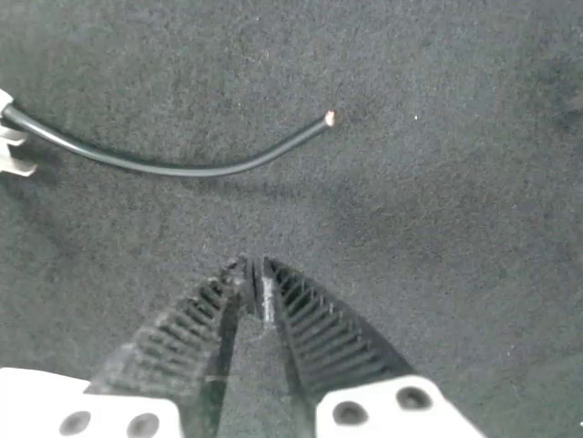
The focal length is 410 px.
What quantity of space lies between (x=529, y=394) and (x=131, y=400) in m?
0.170

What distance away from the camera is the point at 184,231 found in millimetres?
159

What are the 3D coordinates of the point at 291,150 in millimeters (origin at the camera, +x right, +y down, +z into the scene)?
(2, -23, 153)

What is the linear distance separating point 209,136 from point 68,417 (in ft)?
0.334

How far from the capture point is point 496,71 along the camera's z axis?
147 millimetres

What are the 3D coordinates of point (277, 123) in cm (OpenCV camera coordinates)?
(-0.3, -3.3, 15.1)

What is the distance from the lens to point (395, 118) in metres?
0.151

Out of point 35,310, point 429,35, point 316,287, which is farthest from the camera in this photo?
point 35,310

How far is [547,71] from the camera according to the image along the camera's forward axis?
14.7cm

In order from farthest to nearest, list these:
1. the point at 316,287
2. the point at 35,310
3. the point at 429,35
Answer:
1. the point at 35,310
2. the point at 429,35
3. the point at 316,287

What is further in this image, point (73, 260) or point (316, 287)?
point (73, 260)

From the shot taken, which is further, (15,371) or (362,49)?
(15,371)

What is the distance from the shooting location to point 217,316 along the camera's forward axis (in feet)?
0.334

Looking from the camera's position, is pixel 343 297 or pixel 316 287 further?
pixel 343 297

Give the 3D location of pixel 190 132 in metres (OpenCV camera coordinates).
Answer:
(-0.035, -0.029, 0.151)

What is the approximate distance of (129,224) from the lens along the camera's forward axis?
6.25 inches

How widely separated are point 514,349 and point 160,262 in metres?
0.148

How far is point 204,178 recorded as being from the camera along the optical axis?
0.511 feet

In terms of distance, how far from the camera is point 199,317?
0.330 ft

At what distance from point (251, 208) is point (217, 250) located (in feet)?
0.071

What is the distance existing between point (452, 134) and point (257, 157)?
0.236 ft

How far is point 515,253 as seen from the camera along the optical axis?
162 mm

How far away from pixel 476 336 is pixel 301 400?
113 mm
